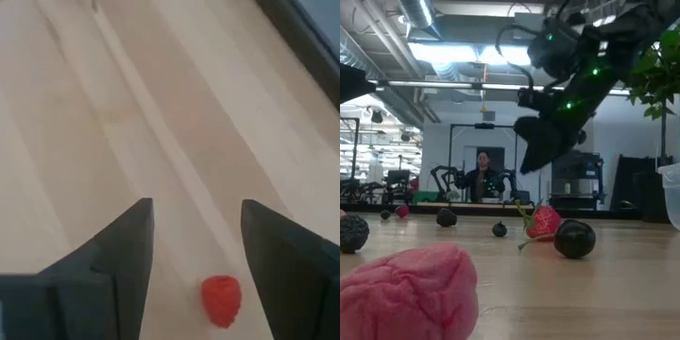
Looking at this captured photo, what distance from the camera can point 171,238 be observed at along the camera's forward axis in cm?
18.6

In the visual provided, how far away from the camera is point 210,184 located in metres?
0.205

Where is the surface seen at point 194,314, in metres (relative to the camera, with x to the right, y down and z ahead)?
(0.013, 0.082, 0.173)

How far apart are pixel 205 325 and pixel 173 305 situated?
0.021 metres

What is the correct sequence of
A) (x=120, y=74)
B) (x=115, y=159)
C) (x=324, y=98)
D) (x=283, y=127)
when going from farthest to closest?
(x=324, y=98), (x=283, y=127), (x=120, y=74), (x=115, y=159)

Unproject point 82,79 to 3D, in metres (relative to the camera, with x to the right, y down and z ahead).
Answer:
(-0.060, -0.061, 0.209)

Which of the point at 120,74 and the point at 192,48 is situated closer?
the point at 120,74

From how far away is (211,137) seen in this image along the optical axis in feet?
0.717

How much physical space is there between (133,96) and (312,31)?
0.172 m

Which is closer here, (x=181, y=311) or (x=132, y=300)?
(x=132, y=300)

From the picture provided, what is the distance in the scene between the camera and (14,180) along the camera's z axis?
17.5cm

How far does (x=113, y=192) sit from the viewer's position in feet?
0.613

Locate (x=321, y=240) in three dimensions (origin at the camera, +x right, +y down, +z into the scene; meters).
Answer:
(0.036, 0.017, 0.074)

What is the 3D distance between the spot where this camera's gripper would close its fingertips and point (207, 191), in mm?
95

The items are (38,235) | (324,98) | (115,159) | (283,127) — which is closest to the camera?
(38,235)

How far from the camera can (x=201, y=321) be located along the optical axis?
0.566 ft

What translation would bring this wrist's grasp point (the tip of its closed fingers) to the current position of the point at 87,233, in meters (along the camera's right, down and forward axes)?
(-0.056, 0.017, 0.065)

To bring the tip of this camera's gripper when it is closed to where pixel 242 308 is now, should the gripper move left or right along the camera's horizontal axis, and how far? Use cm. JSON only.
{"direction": "right", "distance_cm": 3.3}

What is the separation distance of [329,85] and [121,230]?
9.92 inches

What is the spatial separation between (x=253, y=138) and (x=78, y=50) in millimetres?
141

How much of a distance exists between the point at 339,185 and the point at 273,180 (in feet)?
0.188

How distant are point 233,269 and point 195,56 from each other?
0.160 m

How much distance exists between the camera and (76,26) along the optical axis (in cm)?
22.4

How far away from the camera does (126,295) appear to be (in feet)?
0.253

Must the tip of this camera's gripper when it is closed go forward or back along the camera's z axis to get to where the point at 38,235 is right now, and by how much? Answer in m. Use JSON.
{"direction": "forward", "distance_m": 0.058}

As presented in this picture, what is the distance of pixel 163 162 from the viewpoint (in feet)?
0.664

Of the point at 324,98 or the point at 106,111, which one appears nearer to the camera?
the point at 106,111
